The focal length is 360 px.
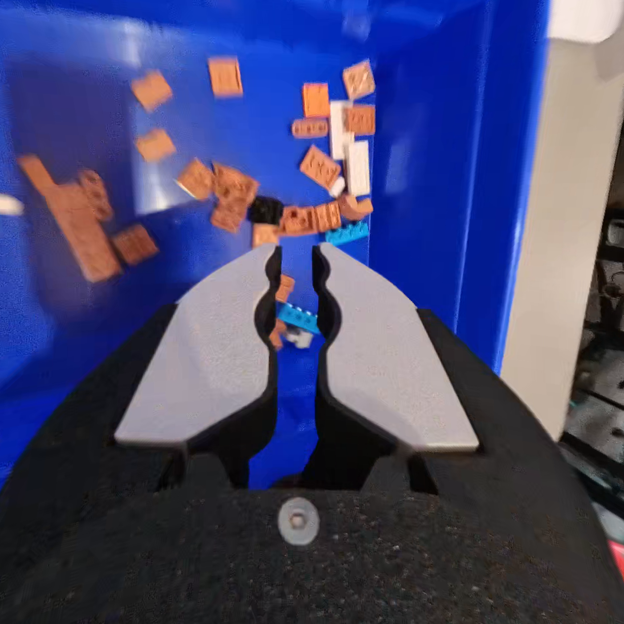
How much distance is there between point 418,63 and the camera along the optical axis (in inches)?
7.33

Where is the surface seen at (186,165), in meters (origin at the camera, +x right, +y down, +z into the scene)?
(-0.068, -0.080, 0.182)

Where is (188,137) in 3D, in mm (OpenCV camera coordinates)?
(-66, -94, 178)

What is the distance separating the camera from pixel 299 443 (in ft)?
0.431

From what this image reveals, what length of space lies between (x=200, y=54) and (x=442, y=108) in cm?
13.0

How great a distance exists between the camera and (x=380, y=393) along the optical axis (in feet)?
0.249

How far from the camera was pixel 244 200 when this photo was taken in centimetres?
19.8

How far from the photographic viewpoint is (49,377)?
0.188m

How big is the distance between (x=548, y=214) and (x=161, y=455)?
38.9cm

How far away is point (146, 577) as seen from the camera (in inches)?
1.89

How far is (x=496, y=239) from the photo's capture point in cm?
17.6

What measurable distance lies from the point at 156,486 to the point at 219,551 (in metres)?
0.016

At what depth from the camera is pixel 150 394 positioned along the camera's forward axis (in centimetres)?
7.3

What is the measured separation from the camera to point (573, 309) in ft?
1.343

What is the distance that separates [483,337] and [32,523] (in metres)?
0.192

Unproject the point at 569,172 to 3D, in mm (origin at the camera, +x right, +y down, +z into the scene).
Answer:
(243, -135, 334)

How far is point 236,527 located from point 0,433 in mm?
174

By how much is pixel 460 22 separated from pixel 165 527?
0.734 feet
